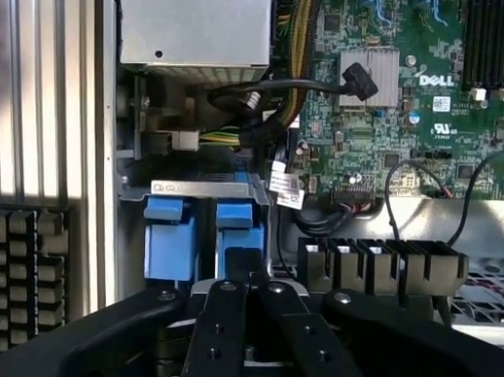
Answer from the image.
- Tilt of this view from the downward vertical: 10°
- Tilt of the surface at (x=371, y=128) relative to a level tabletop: 2°
